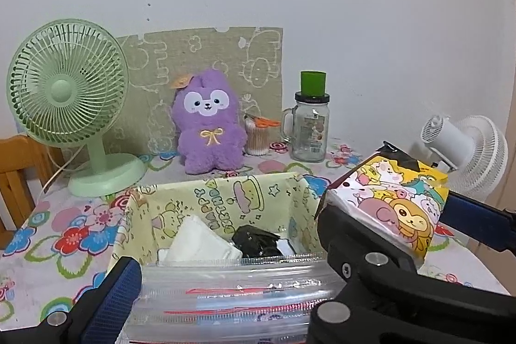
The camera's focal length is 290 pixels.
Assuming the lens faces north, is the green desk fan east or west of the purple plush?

west

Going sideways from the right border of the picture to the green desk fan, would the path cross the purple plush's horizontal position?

yes

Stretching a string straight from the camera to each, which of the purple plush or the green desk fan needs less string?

the green desk fan

